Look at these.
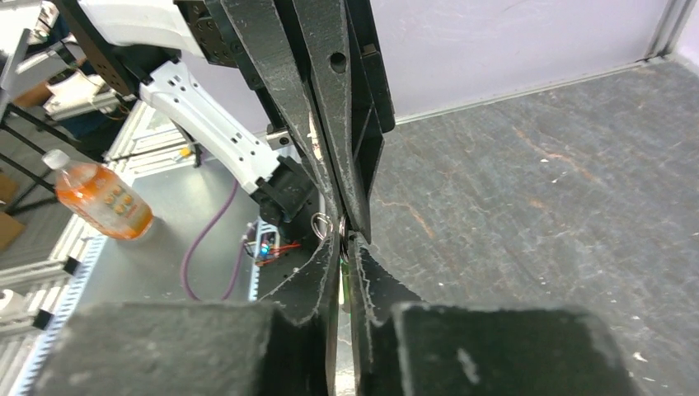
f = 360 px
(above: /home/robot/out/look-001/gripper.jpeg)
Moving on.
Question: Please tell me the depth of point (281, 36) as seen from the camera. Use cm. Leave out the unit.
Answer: 15.3

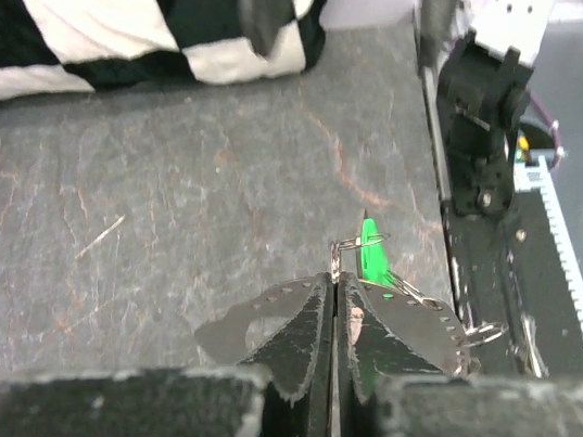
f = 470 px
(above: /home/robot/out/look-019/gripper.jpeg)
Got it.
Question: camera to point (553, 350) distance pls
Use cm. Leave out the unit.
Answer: 40.9

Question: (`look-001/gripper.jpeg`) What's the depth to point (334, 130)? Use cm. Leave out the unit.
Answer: 15.7

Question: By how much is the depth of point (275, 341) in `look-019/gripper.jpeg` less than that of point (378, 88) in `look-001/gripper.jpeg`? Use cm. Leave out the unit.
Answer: 10.1

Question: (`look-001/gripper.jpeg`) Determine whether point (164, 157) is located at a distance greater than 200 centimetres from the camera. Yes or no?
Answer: no

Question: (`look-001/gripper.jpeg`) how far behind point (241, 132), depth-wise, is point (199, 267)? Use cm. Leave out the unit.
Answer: 12.9

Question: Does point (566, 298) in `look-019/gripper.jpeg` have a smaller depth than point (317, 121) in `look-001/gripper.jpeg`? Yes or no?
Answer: no

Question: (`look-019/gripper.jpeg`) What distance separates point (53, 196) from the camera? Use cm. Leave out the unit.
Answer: 60.5

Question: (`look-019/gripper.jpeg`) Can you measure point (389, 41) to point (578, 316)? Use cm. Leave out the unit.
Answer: 46.9

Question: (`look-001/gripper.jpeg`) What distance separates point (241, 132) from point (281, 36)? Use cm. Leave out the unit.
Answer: 35.6

